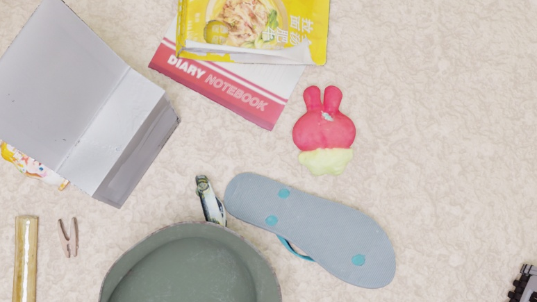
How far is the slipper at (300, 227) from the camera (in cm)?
92.3
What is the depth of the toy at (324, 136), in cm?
92.6
